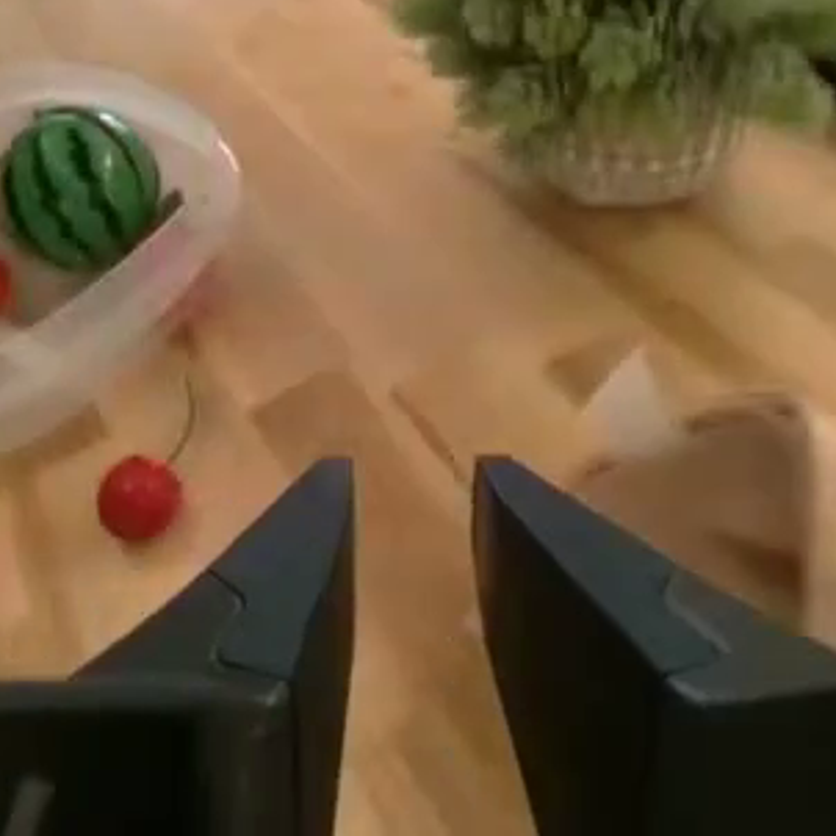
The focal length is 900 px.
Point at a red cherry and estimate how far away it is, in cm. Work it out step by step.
Location: (139, 488)
Endpoints: (98, 499), (181, 499)
Apparent size = 181 - 98 = 83 px
Real size ≈ 2.6 cm
Depth = focal length * real size / apparent size = 900 * 2.6 / 83 = 28.2 cm
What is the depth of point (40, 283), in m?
0.360
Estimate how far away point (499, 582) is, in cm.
9.1
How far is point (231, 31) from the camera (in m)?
0.485
